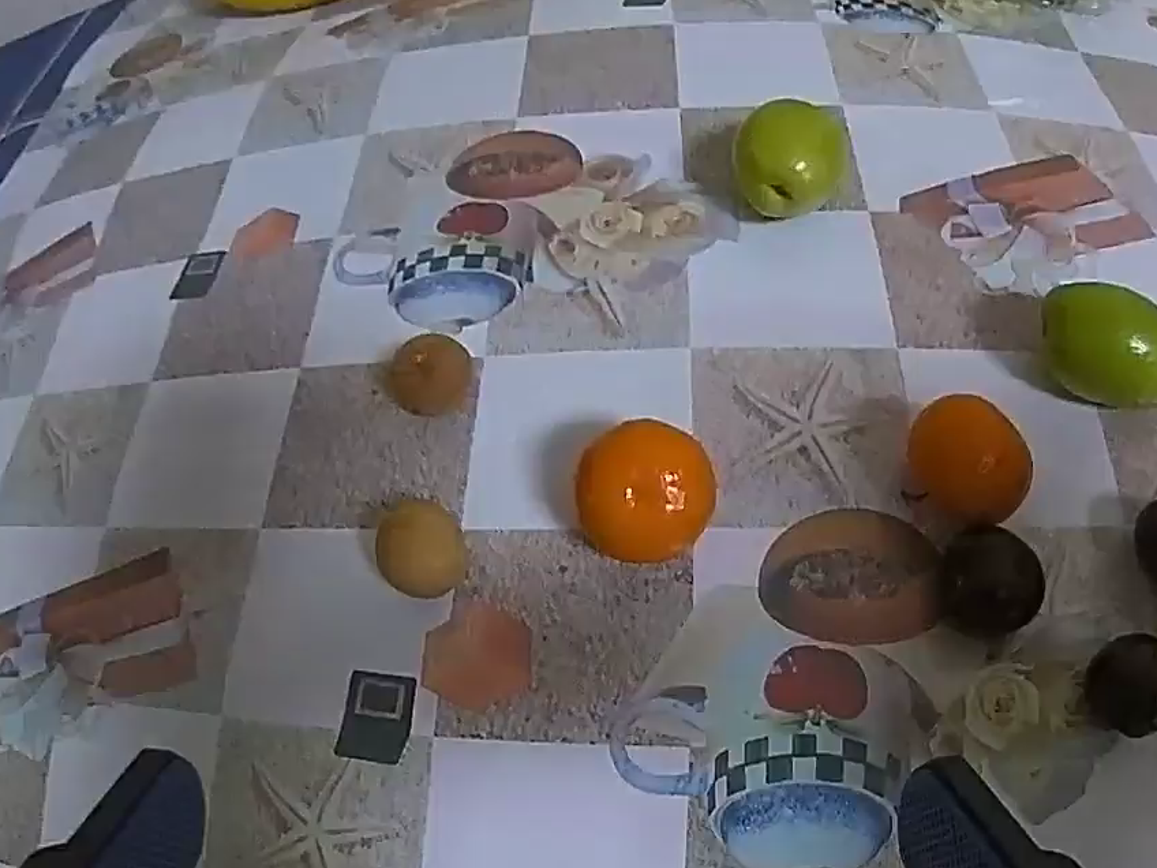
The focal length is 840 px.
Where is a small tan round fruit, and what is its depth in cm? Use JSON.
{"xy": [419, 538], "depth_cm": 22.1}
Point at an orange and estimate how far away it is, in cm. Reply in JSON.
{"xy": [647, 489], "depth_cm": 20.7}
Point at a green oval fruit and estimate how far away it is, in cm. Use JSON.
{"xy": [1116, 347], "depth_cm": 19.9}
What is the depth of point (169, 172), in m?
0.353
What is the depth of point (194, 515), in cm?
26.3
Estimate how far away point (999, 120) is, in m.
0.280
